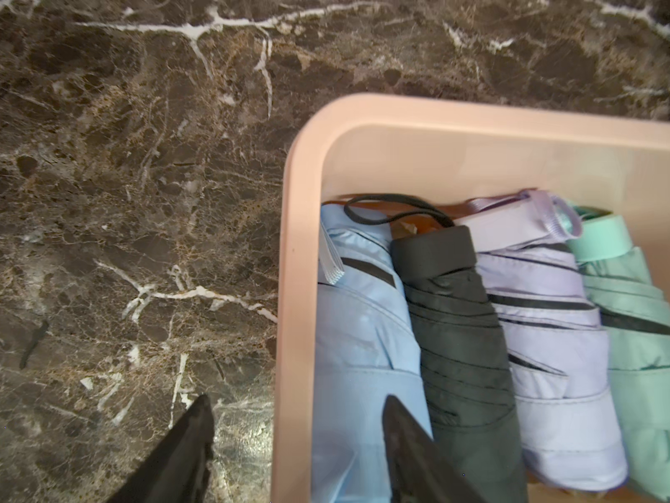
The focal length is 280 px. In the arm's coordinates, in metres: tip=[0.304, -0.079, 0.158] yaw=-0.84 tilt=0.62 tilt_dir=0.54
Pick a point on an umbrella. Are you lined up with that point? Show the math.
Umbrella: at (454, 320)
Spot straight below the gripper: (296, 409)
Error right in the picture ≈ 0.093 m
Error up in the picture ≈ 0.023 m
Picture right, in the arm's axes = (cos(yaw), sin(yaw)) = (cos(-0.84), sin(-0.84)) = (0.667, -0.745)
Picture up, in the arm's axes = (-sin(yaw), cos(yaw)) = (0.745, 0.667)
Move = error right × picture right + error up × picture up = 0.093 × (0.667, -0.745) + 0.023 × (0.745, 0.667) = (0.079, -0.054) m
Target = tip + move = (0.304, -0.079) + (0.079, -0.054) = (0.383, -0.133) m
Length of the move = √(0.079² + (-0.054)²) = 0.096 m
Lined up (within 0.02 m)? 0.096 ≥ 0.02, so no
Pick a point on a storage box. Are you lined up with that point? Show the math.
Storage box: at (449, 152)
Spot straight below the gripper: (296, 409)
Error right in the picture ≈ 0.071 m
Error up in the picture ≈ 0.095 m
Picture right, in the arm's axes = (cos(yaw), sin(yaw)) = (cos(-0.84), sin(-0.84)) = (0.667, -0.745)
Picture up, in the arm's axes = (-sin(yaw), cos(yaw)) = (0.745, 0.667)
Move = error right × picture right + error up × picture up = 0.071 × (0.667, -0.745) + 0.095 × (0.745, 0.667) = (0.118, 0.010) m
Target = tip + move = (0.304, -0.079) + (0.118, 0.010) = (0.422, -0.069) m
Length of the move = √(0.118² + 0.010²) = 0.118 m
Lined up (within 0.02 m)? 0.118 ≥ 0.02, so no
